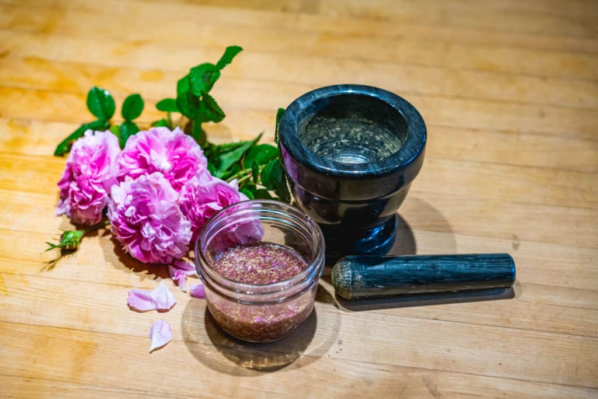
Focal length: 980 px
From the lens, the jar rim at pixel column 259, row 288 is about 63 cm away.
The black stone pestle at pixel column 420, row 273 appears at a camera distance of 69 cm.
The estimated depth of the glass jar at pixel column 259, row 299 from the camera is 64 cm.
In the real scene, the jar rim at pixel column 259, row 288 and the black stone mortar at pixel column 352, row 163 are separated by 10 cm, point to point.
